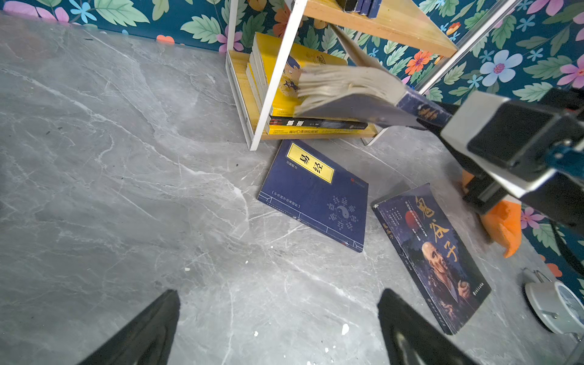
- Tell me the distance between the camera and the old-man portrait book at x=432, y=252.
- Estimated at 0.370 m.
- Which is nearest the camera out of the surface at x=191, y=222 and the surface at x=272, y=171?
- the surface at x=191, y=222
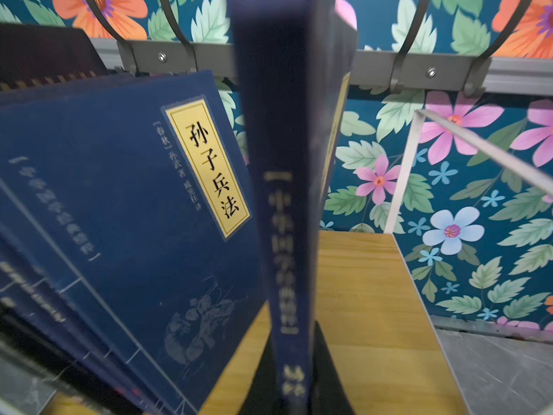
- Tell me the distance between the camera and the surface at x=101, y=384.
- Estimated at 0.141 m.
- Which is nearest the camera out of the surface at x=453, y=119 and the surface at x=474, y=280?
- the surface at x=453, y=119
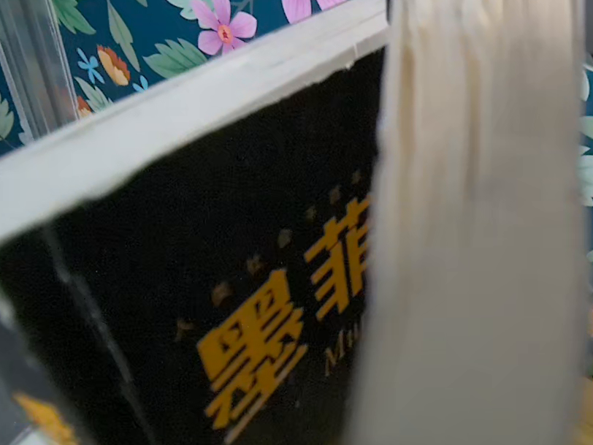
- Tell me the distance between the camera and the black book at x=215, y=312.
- Estimated at 0.097 m.
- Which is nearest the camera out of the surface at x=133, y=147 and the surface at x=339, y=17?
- the surface at x=133, y=147
